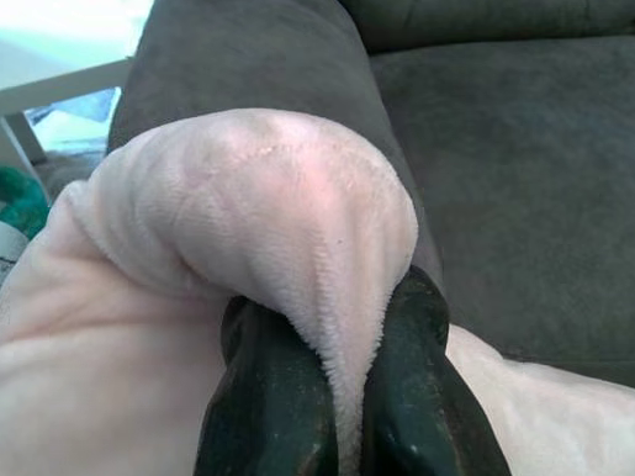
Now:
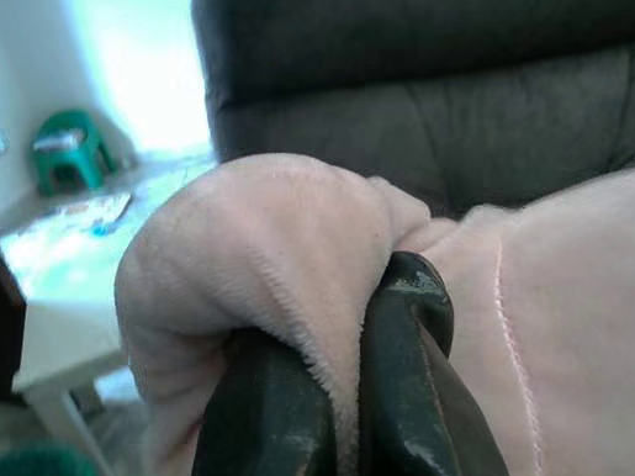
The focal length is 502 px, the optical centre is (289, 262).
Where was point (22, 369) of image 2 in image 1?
out of view
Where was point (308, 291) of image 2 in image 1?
moved
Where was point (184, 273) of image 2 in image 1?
moved
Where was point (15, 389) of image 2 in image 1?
out of view
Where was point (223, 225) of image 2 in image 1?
moved
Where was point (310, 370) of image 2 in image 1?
on the gripper
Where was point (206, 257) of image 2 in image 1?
moved
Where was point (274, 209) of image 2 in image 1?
moved
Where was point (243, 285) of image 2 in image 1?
moved
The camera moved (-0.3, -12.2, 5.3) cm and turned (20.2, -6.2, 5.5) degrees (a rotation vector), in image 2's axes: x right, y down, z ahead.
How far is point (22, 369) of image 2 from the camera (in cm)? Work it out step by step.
Match in image 1: out of view, so can't triangulate
Depth by eye ≈ 89.1 cm
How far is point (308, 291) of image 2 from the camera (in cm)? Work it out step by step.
Match in image 1: it moved, so can't triangulate
Depth by eye ≈ 6.5 cm
